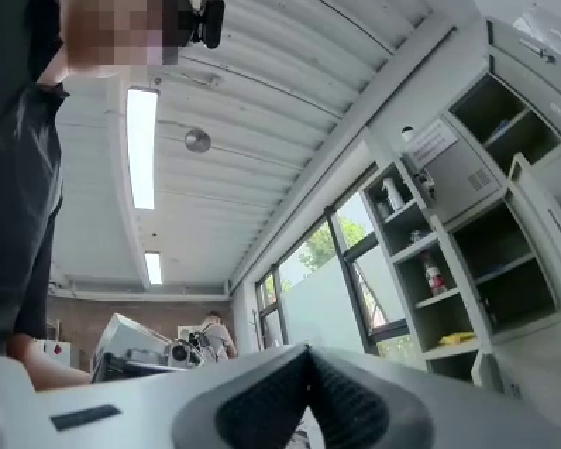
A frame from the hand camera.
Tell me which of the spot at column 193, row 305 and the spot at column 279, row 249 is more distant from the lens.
spot at column 193, row 305
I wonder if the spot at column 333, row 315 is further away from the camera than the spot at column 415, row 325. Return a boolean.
true
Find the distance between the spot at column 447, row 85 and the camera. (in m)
1.07
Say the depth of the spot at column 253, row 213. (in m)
3.04
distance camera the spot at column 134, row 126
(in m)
1.31
